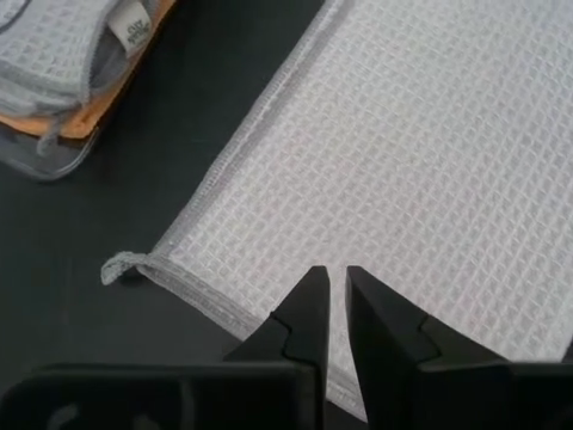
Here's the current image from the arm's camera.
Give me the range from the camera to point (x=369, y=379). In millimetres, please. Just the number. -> 80
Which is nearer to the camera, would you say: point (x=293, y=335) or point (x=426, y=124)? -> point (x=293, y=335)
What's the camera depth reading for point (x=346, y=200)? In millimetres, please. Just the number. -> 212
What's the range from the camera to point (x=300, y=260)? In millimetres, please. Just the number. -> 207
